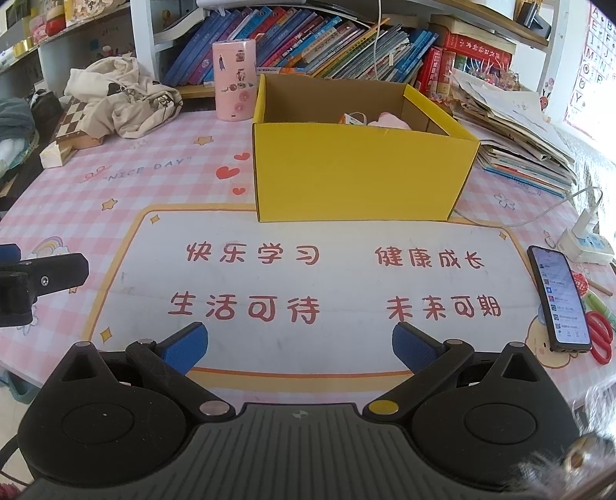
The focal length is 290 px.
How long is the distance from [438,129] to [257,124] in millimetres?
246

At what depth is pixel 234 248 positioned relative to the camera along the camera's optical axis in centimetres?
29.2

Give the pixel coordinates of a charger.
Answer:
(585, 241)

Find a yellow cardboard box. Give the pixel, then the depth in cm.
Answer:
(358, 169), 27.3 cm

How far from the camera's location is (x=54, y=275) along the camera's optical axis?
10.9cm

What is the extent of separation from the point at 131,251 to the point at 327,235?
21.9 centimetres

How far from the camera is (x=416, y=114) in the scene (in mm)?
376

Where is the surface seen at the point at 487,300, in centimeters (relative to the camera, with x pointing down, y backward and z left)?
(4.7, -25.9, -20.3)

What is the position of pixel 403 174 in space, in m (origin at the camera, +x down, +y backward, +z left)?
(-0.086, -0.280, -0.110)

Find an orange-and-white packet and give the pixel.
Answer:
(352, 119)

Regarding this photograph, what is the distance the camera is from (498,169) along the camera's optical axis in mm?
437

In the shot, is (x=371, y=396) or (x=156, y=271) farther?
(x=156, y=271)

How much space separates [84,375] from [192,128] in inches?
20.93

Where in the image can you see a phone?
[558, 300]

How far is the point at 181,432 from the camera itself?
0.05 metres

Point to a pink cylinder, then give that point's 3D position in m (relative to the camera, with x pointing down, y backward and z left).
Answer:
(234,79), at (-0.325, -0.445, 0.116)

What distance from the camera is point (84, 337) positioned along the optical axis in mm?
212

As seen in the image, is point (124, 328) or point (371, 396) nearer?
point (371, 396)

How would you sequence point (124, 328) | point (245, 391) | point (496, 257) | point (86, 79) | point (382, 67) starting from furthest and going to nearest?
point (382, 67) → point (86, 79) → point (496, 257) → point (124, 328) → point (245, 391)

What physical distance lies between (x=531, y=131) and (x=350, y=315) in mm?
471

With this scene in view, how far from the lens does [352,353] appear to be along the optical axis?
22.3 cm

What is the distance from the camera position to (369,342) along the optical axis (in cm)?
23.0

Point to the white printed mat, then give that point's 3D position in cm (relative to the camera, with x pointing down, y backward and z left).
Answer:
(308, 284), at (2.6, -26.7, -0.9)
